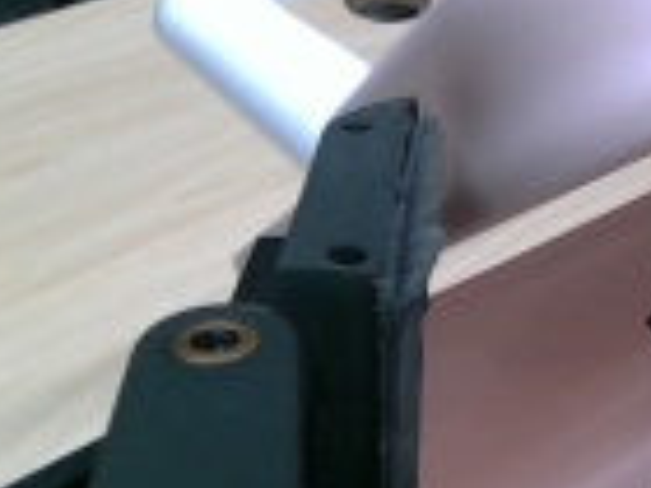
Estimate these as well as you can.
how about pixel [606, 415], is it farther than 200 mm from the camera Yes
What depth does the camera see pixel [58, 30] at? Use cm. 54.0 cm
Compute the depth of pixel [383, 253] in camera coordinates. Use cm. 7.6 cm
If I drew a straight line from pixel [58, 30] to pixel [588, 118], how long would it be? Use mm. 486 mm
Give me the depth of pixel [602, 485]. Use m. 0.338 m
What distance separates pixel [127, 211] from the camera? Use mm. 443 mm
